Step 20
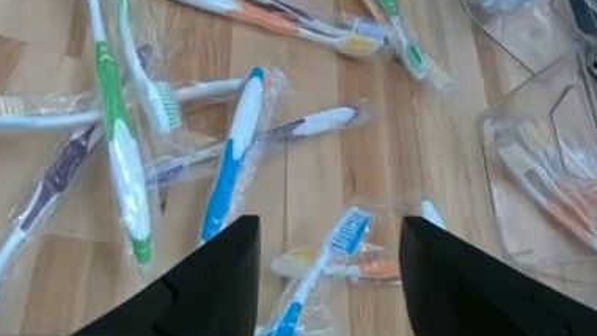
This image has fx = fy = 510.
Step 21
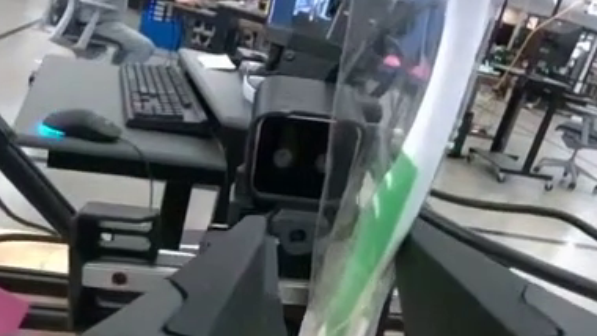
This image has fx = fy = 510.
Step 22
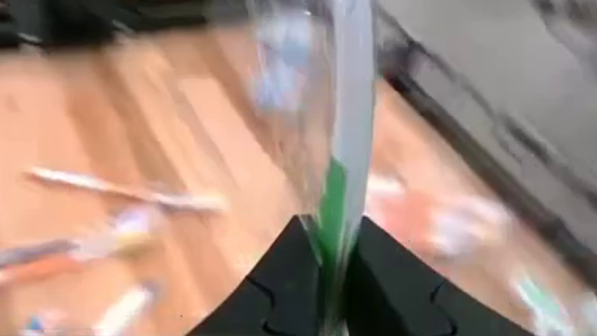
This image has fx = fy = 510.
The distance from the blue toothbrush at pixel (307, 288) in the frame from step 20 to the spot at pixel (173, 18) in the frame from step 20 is 19cm.
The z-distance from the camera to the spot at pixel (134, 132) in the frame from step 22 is 53cm.
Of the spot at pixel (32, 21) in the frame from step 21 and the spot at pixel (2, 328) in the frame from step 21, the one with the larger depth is the spot at pixel (32, 21) in the frame from step 21.
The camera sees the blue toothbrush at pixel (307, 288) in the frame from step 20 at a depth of 29cm.
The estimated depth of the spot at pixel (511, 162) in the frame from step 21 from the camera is 481cm.
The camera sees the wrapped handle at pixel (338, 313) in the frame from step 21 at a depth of 10cm.
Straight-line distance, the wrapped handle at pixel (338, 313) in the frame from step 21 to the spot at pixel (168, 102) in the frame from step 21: 97cm.
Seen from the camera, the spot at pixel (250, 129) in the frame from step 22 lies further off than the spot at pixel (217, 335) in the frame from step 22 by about 51cm.
